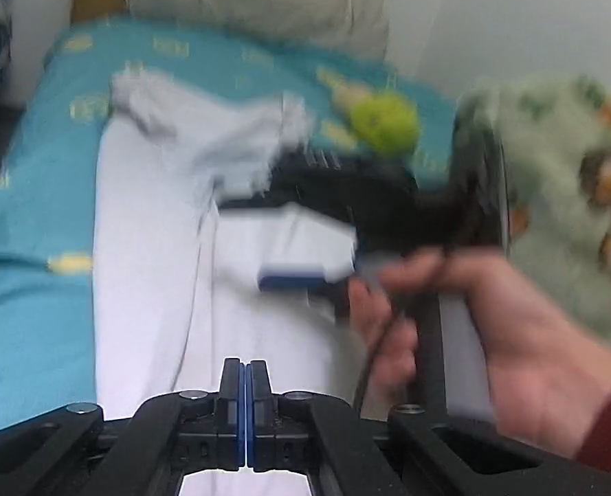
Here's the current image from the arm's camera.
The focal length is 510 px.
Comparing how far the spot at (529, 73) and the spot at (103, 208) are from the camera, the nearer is the spot at (103, 208).
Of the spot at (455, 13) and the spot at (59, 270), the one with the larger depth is the spot at (455, 13).
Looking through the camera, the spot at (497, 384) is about 20.6 centimeters away.
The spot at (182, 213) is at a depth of 50.0 centimeters.
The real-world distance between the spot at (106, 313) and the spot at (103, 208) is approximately 16.0 centimeters.
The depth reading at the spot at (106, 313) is 34.6 centimeters.
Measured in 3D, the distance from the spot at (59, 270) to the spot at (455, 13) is 150.3 centimeters.
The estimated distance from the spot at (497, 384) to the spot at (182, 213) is 37.1 centimeters.
